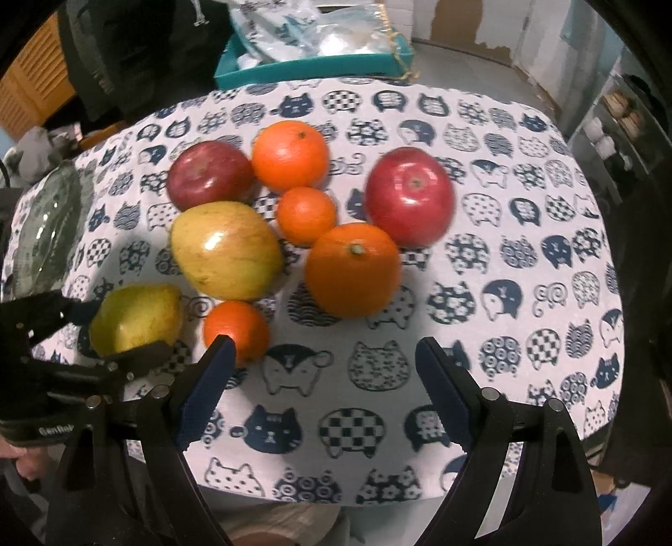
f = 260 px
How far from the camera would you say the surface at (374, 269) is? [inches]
5.7 in
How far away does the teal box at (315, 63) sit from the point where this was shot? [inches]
12.7 in
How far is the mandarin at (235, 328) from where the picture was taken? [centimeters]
14.5 cm
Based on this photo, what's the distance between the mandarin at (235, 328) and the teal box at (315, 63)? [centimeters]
41.4 cm
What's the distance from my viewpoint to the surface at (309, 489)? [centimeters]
11.6 cm
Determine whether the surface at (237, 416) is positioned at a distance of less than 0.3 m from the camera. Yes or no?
yes
